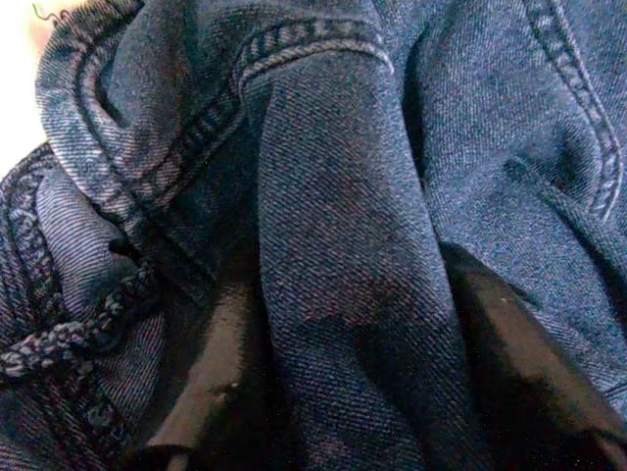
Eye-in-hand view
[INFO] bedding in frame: False.
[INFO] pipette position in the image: No pipette in view.
[INFO] distance camera to the spot at (335,307) (m): 0.06
[INFO] jeans visible: True.
[INFO] the spot at (597,82) to the spot at (504,300) depth separation (m): 0.04
